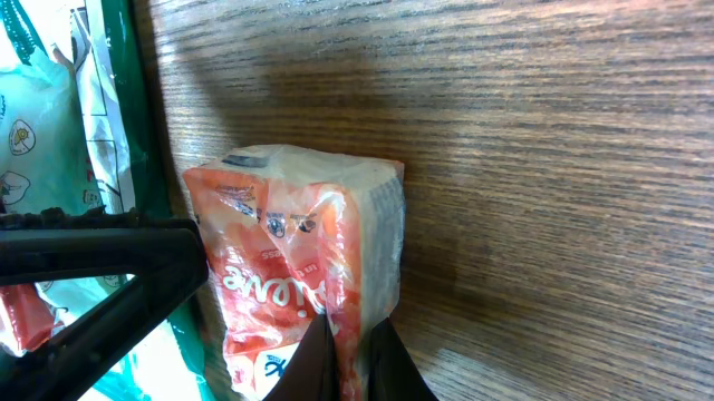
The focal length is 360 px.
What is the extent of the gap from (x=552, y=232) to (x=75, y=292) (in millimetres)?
181

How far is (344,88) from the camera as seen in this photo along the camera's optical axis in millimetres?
87

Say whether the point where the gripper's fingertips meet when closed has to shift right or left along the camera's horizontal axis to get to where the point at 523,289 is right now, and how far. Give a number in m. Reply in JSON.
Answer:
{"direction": "right", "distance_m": 0.037}

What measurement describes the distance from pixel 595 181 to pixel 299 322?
0.07 meters

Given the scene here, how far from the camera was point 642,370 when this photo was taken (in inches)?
2.70

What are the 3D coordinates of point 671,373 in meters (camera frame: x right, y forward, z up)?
(0.058, 0.066, -0.032)

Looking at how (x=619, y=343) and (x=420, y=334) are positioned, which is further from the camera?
(x=420, y=334)

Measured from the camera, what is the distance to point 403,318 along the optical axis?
0.321 feet

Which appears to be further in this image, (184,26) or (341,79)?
(184,26)

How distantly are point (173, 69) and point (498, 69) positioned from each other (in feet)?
0.35

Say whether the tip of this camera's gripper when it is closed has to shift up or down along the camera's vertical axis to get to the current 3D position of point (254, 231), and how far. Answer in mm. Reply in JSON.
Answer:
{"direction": "up", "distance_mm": 27}

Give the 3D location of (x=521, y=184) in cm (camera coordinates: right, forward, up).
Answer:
(3.3, 7.1, 0.3)

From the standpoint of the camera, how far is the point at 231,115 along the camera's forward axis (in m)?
0.11

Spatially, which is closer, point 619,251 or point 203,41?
point 619,251

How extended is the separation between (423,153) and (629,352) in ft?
0.18

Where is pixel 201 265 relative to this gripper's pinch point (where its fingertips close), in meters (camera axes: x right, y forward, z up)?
(-0.043, 0.008, 0.016)

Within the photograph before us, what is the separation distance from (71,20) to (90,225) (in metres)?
0.08

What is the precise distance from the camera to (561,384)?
0.08 meters

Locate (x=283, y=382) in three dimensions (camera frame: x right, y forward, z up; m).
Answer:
(-0.012, 0.060, -0.031)

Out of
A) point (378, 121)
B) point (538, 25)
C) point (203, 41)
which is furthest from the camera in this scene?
point (203, 41)

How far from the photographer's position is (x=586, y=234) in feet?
0.22

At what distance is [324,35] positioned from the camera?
0.282 ft

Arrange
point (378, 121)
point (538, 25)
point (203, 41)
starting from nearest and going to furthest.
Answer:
1. point (538, 25)
2. point (378, 121)
3. point (203, 41)

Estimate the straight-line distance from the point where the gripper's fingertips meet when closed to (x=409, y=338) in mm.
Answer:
16

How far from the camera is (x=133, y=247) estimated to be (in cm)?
9.1

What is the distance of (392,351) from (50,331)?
170mm

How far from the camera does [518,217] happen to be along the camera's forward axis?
7.3 cm
